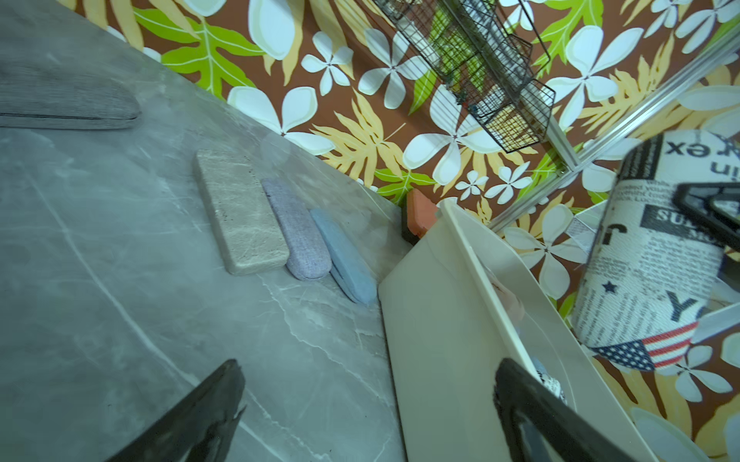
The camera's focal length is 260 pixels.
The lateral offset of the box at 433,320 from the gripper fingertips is 7.7 cm to the right.
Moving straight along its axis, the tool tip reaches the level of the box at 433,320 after 16.4 cm.
